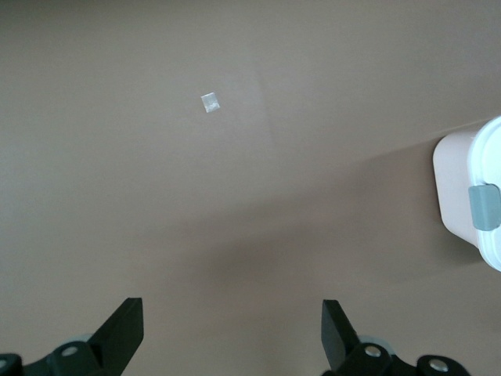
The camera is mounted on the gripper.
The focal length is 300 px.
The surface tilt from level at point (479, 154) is 25°.
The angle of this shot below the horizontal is 82°.
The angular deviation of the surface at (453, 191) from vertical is 12°.
